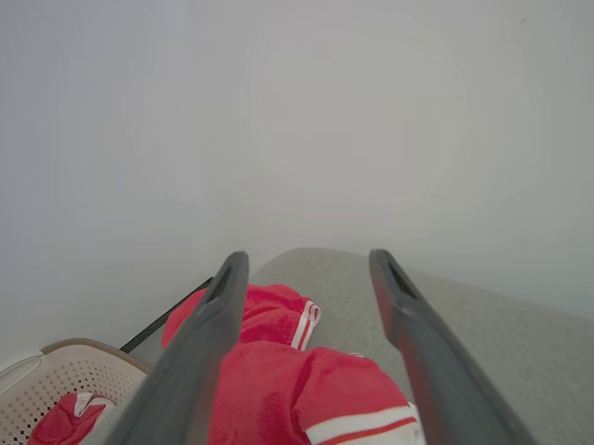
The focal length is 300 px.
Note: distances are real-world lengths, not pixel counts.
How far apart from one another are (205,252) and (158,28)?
0.528 meters

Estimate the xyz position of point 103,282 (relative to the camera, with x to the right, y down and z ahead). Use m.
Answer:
(-0.384, 0.119, 0.620)

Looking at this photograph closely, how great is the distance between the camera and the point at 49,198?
1.617 ft

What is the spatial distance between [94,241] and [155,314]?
0.267 meters

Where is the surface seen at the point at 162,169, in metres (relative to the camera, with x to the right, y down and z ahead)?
(-0.282, -0.113, 0.647)

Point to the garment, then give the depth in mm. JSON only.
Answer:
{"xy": [287, 384], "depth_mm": 198}

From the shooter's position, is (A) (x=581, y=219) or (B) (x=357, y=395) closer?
(B) (x=357, y=395)

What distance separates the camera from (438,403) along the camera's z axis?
5.9 cm

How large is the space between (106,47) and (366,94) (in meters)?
0.431

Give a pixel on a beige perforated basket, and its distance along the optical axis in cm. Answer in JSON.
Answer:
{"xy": [28, 390], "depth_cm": 54.0}

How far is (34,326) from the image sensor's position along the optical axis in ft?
1.734

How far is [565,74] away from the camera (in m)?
0.365

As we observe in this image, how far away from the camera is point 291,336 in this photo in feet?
0.927

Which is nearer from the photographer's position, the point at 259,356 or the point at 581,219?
the point at 259,356

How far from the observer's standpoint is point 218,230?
0.761m

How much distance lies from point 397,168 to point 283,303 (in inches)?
12.44

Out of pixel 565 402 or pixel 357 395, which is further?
pixel 565 402

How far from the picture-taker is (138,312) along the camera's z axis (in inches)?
28.21

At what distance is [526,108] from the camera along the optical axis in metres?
0.398
